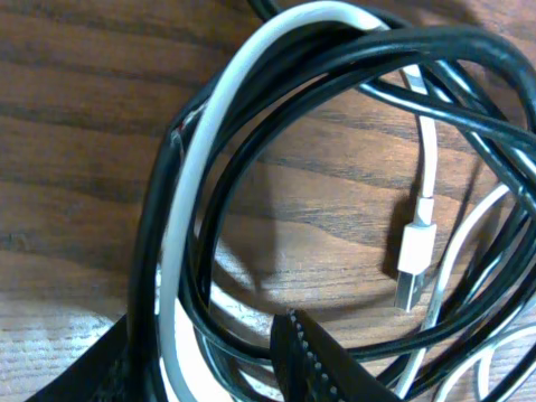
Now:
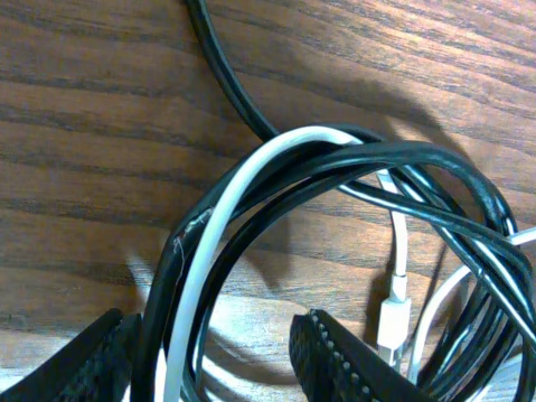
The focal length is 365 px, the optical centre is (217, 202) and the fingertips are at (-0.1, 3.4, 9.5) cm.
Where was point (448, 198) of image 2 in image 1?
[489, 104]
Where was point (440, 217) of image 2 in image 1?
[476, 122]
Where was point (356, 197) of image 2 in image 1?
[379, 99]
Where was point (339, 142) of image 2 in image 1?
[361, 26]
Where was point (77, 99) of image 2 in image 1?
out of view
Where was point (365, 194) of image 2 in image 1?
[390, 95]
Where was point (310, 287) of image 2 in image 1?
[330, 209]
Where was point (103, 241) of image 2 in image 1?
[104, 153]
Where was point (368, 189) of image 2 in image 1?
[394, 90]
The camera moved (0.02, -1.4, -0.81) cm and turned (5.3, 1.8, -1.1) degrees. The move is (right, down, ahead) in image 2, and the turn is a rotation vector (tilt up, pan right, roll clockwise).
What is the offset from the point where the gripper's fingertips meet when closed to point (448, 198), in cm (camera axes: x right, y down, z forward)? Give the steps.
Match in image 1: (489, 104)
Lens distortion: small
Without the rotation = (489, 104) rotated by (-5.3, -1.8, 1.1) degrees = (468, 146)
Disparity in y = 146 - 198 = -52 px
Pixels from centre = 146 - 202 = -56 px
Depth = (focal length × move down - pixels from centre × move ahead) / disparity = (365 × (-1.4) - (-56) × (-0.81)) / (-52) = (-511 - 45.36) / (-52) = -556.36 / (-52) = 10.7 cm
Right of the camera = (x - centre x) × depth / focal length = (448 - 217) × 10.7 / 365 = 6.8 cm
Down from the camera = (y - centre y) × depth / focal length = (198 - 202) × 10.7 / 365 = -0.1 cm
From the fingertips = (right, down, depth) - fingertips = (6.8, -0.1, 10.7) - (-0.1, 3.4, 9.5) = (6.9, -3.5, 1.2) cm
Between the fingers? no
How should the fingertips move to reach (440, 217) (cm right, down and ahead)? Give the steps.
Match in image 1: (476, 122)
Lens distortion: small
Without the rotation = (476, 122) rotated by (-5.3, -1.8, 1.1) degrees = (457, 163)
Disparity in y = 163 - 217 = -54 px
Pixels from centre = 163 - 202 = -39 px
Depth = (focal length × move down - pixels from centre × move ahead) / disparity = (365 × (-1.4) - (-39) × (-0.81)) / (-54) = (-511 - 31.59) / (-54) = -542.59 / (-54) = 10.0 cm
Right of the camera = (x - centre x) × depth / focal length = (440 - 217) × 10.0 / 365 = 6.1 cm
Down from the camera = (y - centre y) × depth / focal length = (217 - 202) × 10.0 / 365 = 0.4 cm
From the fingertips = (right, down, depth) - fingertips = (6.1, 0.4, 10.0) - (-0.1, 3.4, 9.5) = (6.2, -3.0, 0.5) cm
Between the fingers? no
